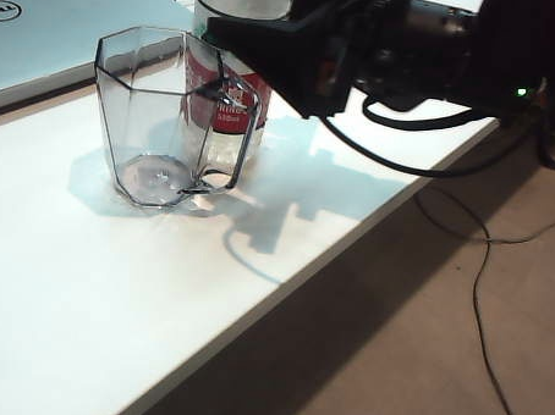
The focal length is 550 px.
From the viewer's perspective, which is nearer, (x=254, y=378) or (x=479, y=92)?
(x=479, y=92)

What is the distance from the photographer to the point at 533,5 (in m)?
0.299

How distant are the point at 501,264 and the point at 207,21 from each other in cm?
137.4

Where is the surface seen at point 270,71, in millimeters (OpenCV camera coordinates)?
(-4, -83, 344)

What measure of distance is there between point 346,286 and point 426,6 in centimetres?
109.6

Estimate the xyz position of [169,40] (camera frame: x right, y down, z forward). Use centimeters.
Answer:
(-7.4, -11.3, 38.2)

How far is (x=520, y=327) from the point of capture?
1.388 m

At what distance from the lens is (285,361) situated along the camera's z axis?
46.96 inches

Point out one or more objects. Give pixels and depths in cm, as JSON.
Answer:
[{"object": "mug", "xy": [176, 117], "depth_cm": 34.2}]

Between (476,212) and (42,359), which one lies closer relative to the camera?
(42,359)

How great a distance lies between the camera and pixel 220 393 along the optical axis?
3.656 ft

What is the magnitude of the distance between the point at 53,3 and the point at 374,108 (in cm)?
32.5

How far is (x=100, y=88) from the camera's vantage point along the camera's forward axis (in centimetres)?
33.8

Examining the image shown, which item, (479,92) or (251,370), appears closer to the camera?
(479,92)

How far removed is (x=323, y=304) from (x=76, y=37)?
3.126 ft

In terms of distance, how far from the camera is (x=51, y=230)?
367 millimetres

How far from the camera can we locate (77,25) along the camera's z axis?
51.7 centimetres

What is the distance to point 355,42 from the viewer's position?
0.325 metres
